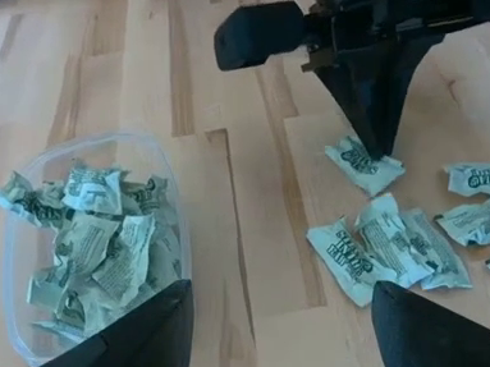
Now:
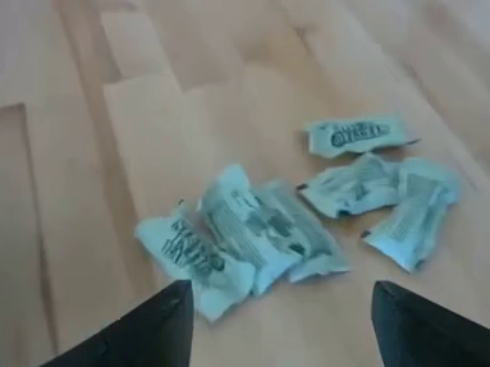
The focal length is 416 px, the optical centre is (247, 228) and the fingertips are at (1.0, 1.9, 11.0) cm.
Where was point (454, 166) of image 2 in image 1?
out of view
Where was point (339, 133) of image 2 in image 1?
[476, 176]
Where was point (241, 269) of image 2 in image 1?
[385, 273]
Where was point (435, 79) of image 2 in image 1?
out of view
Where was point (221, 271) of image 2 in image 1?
[369, 272]
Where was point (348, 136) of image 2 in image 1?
[484, 179]
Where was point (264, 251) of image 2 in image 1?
[405, 262]
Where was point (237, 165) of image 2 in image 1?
[388, 193]
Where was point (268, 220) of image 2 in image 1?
[410, 240]
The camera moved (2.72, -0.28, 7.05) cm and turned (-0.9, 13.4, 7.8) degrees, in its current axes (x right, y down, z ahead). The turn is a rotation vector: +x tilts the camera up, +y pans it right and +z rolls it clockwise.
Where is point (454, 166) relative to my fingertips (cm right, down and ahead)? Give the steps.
Same point in image 1: out of view, so can't triangulate
Depth by eye ~ 21.6 cm
Right of the camera ~ 10.9 cm
Down from the camera ~ -3.2 cm
Offset = (right, down, depth) - fingertips = (10.9, -3.2, 21.6) - (1.0, 1.9, 11.0) = (9.9, -5.1, 10.6) cm
Between the fingers? no
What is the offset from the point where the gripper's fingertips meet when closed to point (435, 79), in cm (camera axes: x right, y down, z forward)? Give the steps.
Same point in image 1: out of view, so can't triangulate
Depth by eye ~ 25.2 cm
Right of the camera = (x - centre x) * depth / focal length = (435 - 247) * 25.2 / 416 = 11.4 cm
Down from the camera = (y - centre y) * depth / focal length = (79 - 228) * 25.2 / 416 = -9.0 cm
Offset = (right, down, depth) - fingertips = (11.4, -9.0, 25.2) - (1.0, 1.9, 11.0) = (10.4, -10.9, 14.2) cm
Between the fingers? no
